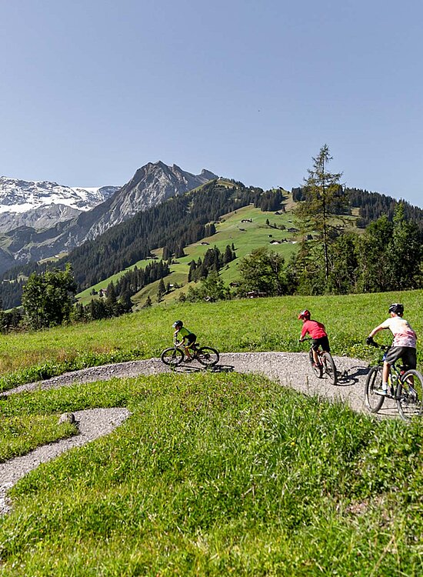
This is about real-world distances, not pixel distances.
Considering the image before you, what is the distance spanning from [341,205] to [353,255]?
3858cm

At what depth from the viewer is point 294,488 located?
18.1 ft

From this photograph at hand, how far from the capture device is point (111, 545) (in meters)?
5.03

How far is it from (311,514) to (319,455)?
1104 millimetres

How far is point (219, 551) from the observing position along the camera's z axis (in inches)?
177

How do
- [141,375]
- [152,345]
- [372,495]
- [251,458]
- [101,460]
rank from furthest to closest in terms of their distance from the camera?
[152,345]
[141,375]
[101,460]
[251,458]
[372,495]

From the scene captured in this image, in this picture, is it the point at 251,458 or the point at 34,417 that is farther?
the point at 34,417

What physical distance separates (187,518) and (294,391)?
6119 millimetres

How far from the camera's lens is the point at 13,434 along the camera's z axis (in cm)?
1048

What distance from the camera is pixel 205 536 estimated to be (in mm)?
4863

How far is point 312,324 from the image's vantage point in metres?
14.0

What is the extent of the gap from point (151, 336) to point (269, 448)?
20.9m

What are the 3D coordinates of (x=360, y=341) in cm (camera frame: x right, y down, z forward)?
(791, 280, 1880)

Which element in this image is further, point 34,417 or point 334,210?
point 334,210

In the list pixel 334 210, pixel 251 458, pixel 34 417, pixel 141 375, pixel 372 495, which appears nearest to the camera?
pixel 372 495

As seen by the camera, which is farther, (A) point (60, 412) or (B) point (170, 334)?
(B) point (170, 334)

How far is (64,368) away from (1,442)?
32.6 ft

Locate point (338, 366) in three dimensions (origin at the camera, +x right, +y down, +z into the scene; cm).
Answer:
(560, 343, 1555)

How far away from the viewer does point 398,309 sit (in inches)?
379

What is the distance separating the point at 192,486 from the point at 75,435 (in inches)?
224

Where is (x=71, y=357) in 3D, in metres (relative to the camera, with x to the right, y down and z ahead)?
(-8.28, 4.06, 20.86)

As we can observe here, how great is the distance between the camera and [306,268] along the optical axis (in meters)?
65.2

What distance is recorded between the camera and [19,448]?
9.45m
